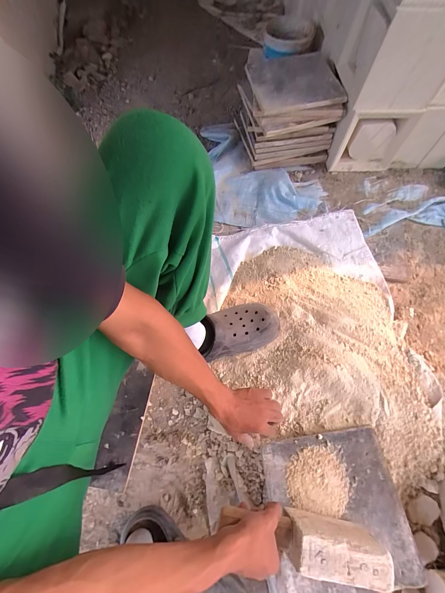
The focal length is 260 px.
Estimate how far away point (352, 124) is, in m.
0.839
